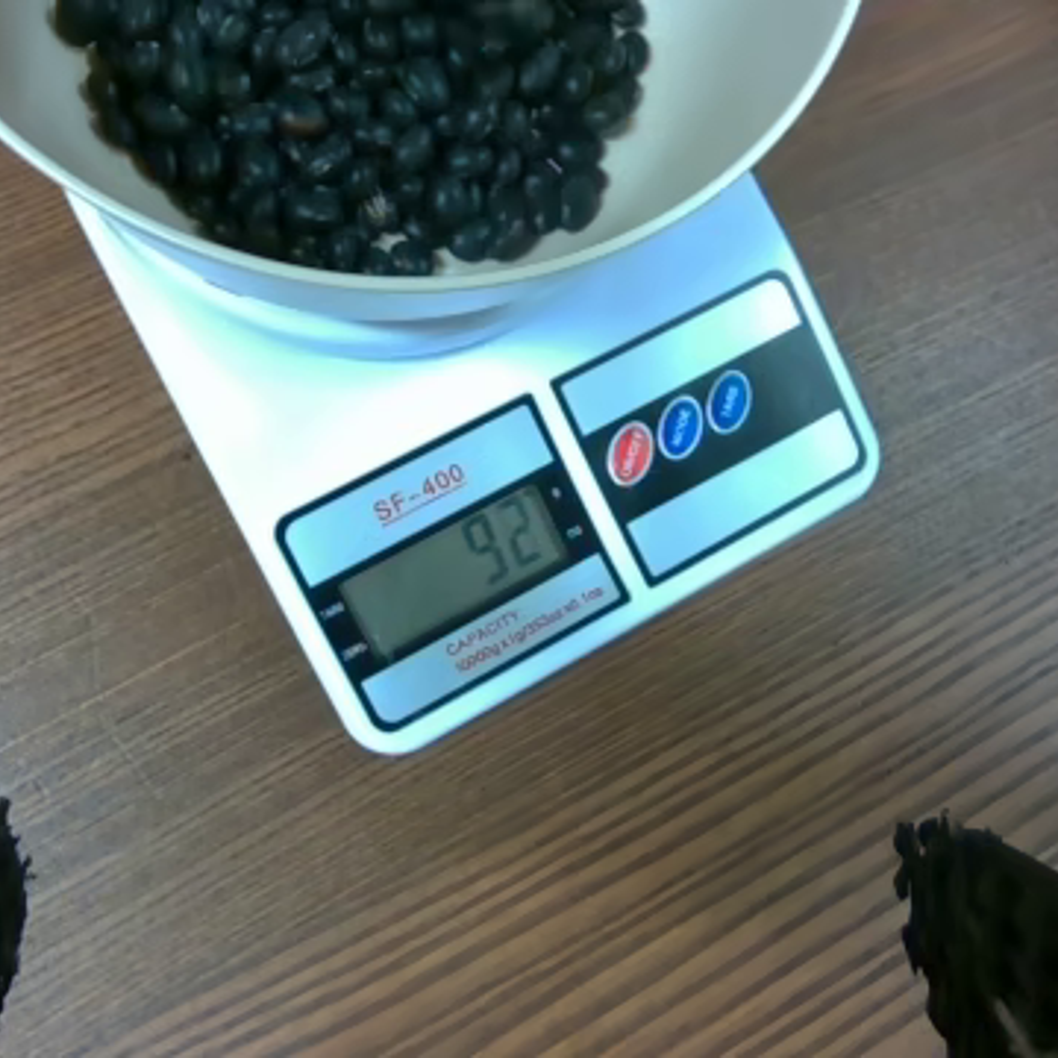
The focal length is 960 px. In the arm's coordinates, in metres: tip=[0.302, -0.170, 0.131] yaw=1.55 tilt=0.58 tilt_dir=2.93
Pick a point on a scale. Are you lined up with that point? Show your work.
Scale: at (495, 495)
Where the gripper would land: (413, 737)
Offset right in the picture ≈ 0.018 m
Offset up in the picture ≈ 0.056 m
Picture right, in the arm's axes = (cos(yaw), sin(yaw)) = (cos(1.55), sin(1.55)) = (0.021, 1.000)
Picture up, in the arm's axes = (-sin(yaw), cos(yaw)) = (-1.000, 0.021)
Move = offset right × picture right + offset up × picture up = 0.018 × (0.021, 1.000) + 0.056 × (-1.000, 0.021) = (-0.056, 0.019) m
New position = tip + move = (0.302, -0.170) + (-0.056, 0.019) = (0.246, -0.151) m
Distance to move = √((-0.056)² + 0.019²) = 0.059 m
Lined up (within 0.02 m)? 0.059 ≥ 0.02, so no
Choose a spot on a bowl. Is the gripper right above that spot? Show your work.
Bowl: at (742, 48)
Where the gripper would land: (413, 737)
Offset right in the picture ≈ 0.056 m
Offset up in the picture ≈ 0.136 m
Picture right, in the arm's axes = (cos(yaw), sin(yaw)) = (cos(1.55), sin(1.55)) = (0.021, 1.000)
Picture up, in the arm's axes = (-sin(yaw), cos(yaw)) = (-1.000, 0.021)
Move = offset right × picture right + offset up × picture up = 0.056 × (0.021, 1.000) + 0.136 × (-1.000, 0.021) = (-0.135, 0.059) m
New position = tip + move = (0.302, -0.170) + (-0.135, 0.059) = (0.167, -0.111) m
Distance to move = √((-0.135)² + 0.059²) = 0.147 m
Lined up (within 0.02 m)? 0.147 ≥ 0.02, so no
